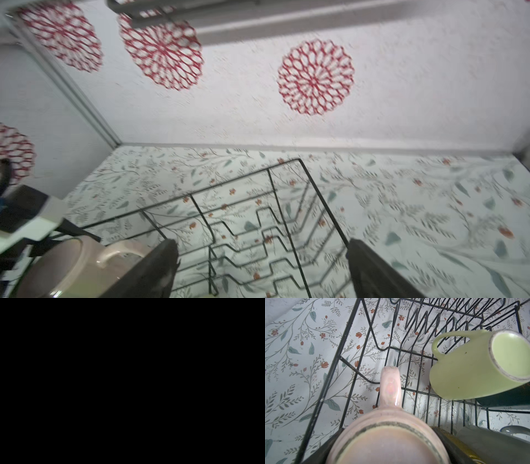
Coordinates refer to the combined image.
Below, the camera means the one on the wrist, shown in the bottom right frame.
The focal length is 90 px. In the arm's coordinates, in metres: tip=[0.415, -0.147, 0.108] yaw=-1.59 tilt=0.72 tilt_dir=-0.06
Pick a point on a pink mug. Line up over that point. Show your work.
Pink mug: at (389, 441)
Spot straight below the gripper: (388, 433)
Gap right in the picture ~ -0.001 m
Gap up in the picture ~ 0.005 m, ignoring height (the point only appears below the landing spot because of the viewpoint)
Picture right, in the arm's axes = (cos(yaw), sin(yaw)) = (cos(-1.59), sin(-1.59)) = (-0.019, -1.000)
Picture up, in the arm's axes = (-sin(yaw), cos(yaw)) = (1.000, -0.019)
Move = gap right * picture right + gap up * picture up = -0.001 * (-0.019, -1.000) + 0.005 * (1.000, -0.019) = (0.005, 0.001) m
Target = tip + move = (0.415, -0.147) + (0.005, 0.001) = (0.420, -0.146) m
Distance to move = sqrt(0.005**2 + 0.001**2) = 0.005 m
Lined up already (within 0.02 m)? 0.005 < 0.02, so yes
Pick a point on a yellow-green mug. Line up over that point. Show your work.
Yellow-green mug: at (473, 367)
Spot straight below the gripper: (388, 433)
Gap right in the picture ~ 0.101 m
Gap up in the picture ~ 0.067 m
Picture right, in the arm's axes = (cos(yaw), sin(yaw)) = (cos(-1.59), sin(-1.59)) = (-0.019, -1.000)
Picture up, in the arm's axes = (-sin(yaw), cos(yaw)) = (1.000, -0.019)
Move = gap right * picture right + gap up * picture up = 0.101 * (-0.019, -1.000) + 0.067 * (1.000, -0.019) = (0.065, -0.102) m
Target = tip + move = (0.415, -0.147) + (0.065, -0.102) = (0.480, -0.249) m
Distance to move = sqrt(0.065**2 + (-0.102)**2) = 0.121 m
Lined up already (within 0.02 m)? 0.121 >= 0.02, so no
